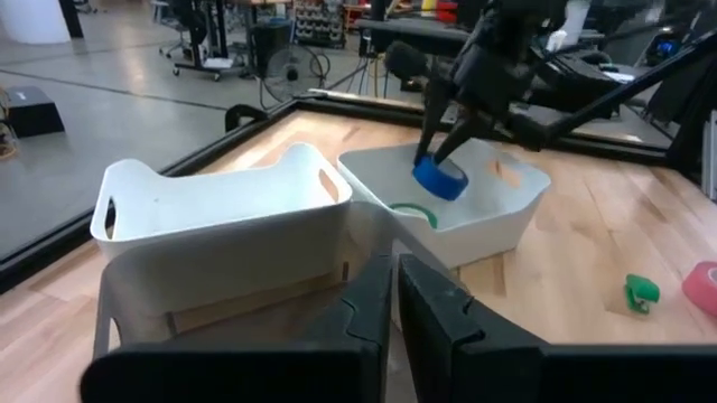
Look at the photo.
The distance between the lens and pixel (503, 325) is 6 cm.
The range from the camera to the bin wall at pixel (472, 228) is 35 cm.
Out of pixel (618, 101) and pixel (61, 375), the one further from the camera is pixel (618, 101).
The estimated depth of pixel (642, 190) from the camera is 57 cm.
